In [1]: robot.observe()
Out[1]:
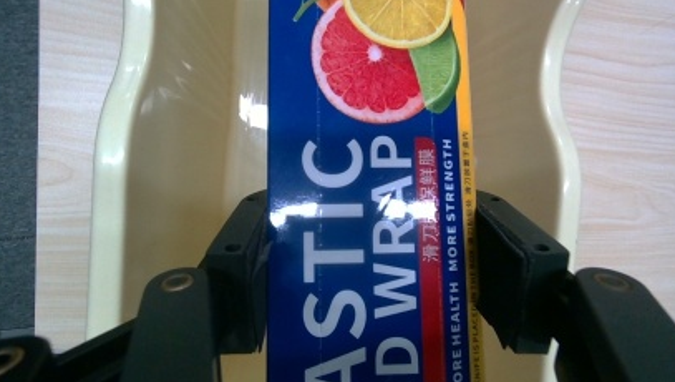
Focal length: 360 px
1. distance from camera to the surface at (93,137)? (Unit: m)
Roughly 0.249 m.
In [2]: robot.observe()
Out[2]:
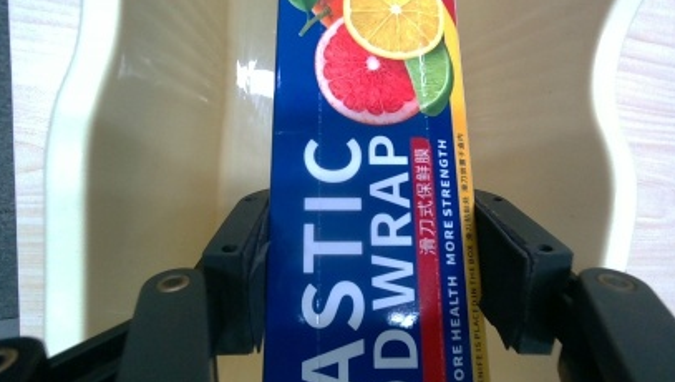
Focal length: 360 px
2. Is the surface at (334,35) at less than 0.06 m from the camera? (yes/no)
no
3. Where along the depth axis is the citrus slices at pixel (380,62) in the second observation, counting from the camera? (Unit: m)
That's 0.098 m.
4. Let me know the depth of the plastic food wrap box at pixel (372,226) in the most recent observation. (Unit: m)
Its depth is about 0.089 m.
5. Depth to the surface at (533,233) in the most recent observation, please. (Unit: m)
The surface at (533,233) in the most recent observation sits about 0.076 m away.
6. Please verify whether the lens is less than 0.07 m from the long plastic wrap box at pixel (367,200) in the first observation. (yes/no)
no
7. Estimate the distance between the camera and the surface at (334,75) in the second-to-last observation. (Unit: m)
Close to 0.091 m.
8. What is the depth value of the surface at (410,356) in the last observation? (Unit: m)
0.083 m from the camera.
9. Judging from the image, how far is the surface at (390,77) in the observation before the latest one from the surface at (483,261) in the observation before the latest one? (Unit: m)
Roughly 0.051 m.
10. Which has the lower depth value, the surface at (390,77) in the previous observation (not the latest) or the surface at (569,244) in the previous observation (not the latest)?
The nearer one is the surface at (390,77) in the previous observation (not the latest).
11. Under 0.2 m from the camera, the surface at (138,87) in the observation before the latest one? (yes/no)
yes
